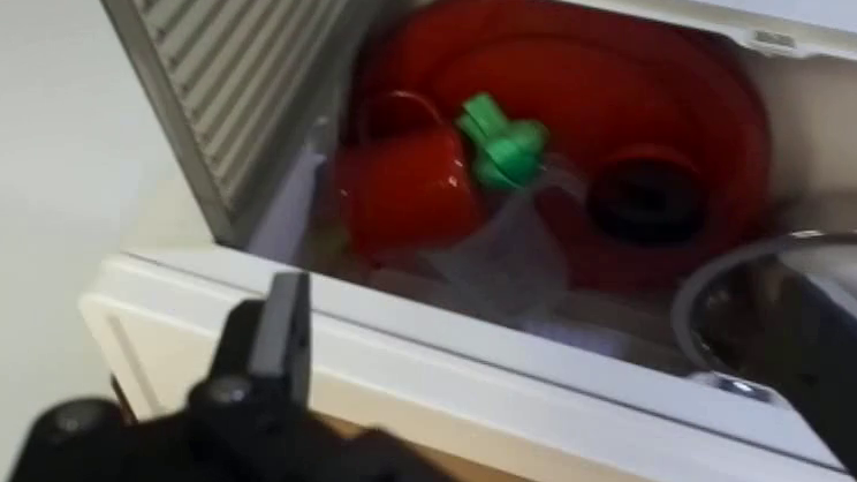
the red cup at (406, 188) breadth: 86 mm
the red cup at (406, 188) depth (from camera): 530 mm
